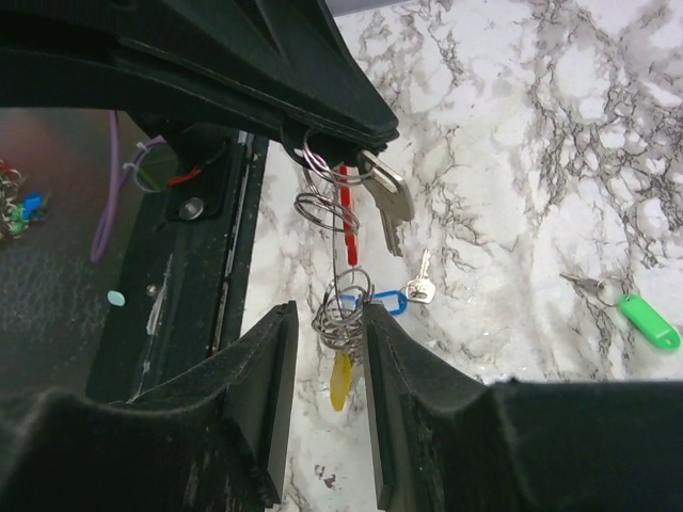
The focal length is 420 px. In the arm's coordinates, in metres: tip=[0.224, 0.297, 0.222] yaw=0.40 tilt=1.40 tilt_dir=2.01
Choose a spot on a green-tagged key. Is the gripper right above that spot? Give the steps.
Green-tagged key: at (660, 333)
Spot straight below the gripper: (394, 414)
Gap right in the image ~ 0.198 m
Gap up in the image ~ 0.044 m
Image right, in the arm's axes = (cos(yaw), sin(yaw)) = (cos(0.40), sin(0.40)) = (0.921, 0.389)
Image up, in the arm's axes = (-sin(yaw), cos(yaw)) = (-0.389, 0.921)
Move = gap right * image right + gap up * image up = 0.198 * (0.921, 0.389) + 0.044 * (-0.389, 0.921) = (0.165, 0.118) m
Goal = tip + move = (0.224, 0.297) + (0.165, 0.118) = (0.389, 0.415) m
Length of the move = sqrt(0.165**2 + 0.118**2) = 0.203 m
Lined up (within 0.02 m)? 0.203 >= 0.02, so no
